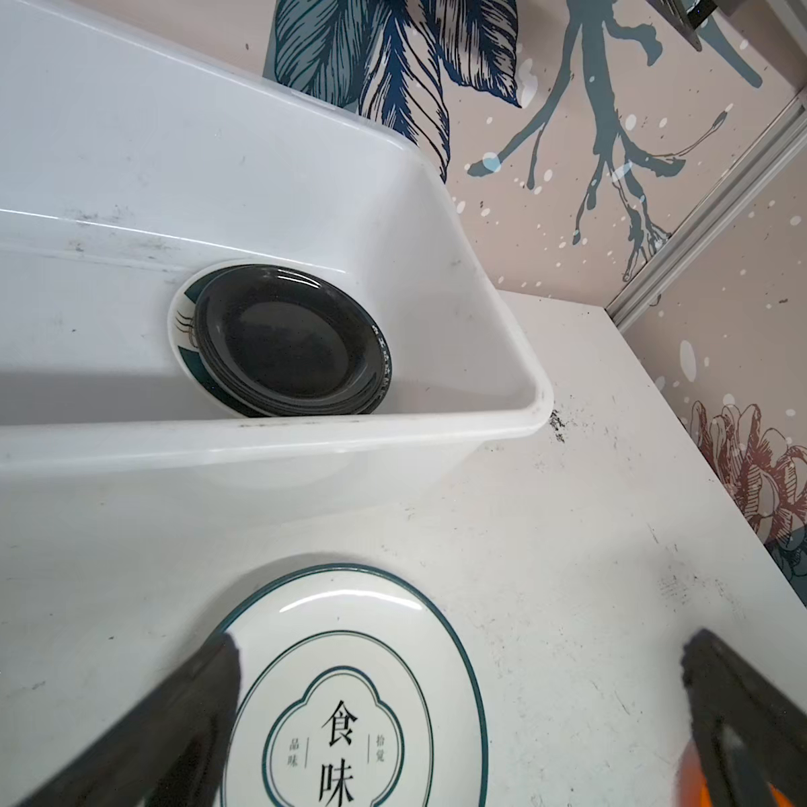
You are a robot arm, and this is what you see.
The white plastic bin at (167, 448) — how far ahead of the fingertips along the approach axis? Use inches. about 3.1in
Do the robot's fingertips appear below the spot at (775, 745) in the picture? no
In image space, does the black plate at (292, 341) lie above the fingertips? yes
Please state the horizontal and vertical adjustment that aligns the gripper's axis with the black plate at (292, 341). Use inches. 5.5in to the left, 1.9in down
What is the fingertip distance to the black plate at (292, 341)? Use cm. about 33.9cm
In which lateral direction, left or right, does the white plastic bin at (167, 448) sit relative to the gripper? left
